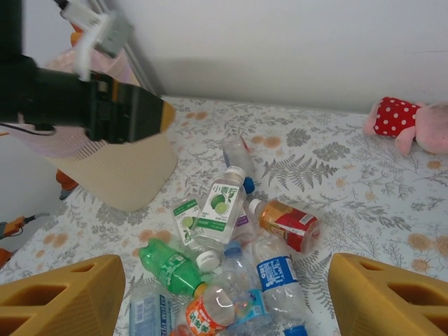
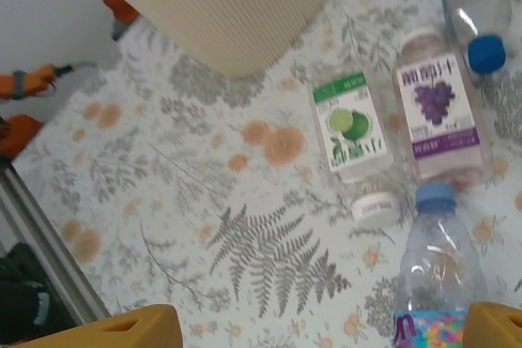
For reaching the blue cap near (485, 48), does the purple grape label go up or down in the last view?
up
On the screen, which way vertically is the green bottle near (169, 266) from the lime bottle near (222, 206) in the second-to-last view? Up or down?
down
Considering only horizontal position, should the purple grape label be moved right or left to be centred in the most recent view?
left
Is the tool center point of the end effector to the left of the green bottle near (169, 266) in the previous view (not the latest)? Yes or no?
No
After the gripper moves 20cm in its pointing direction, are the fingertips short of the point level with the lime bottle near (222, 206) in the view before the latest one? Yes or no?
Yes
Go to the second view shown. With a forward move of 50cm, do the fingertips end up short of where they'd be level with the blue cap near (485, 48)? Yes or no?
No
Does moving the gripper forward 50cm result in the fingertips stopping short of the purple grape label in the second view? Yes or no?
No
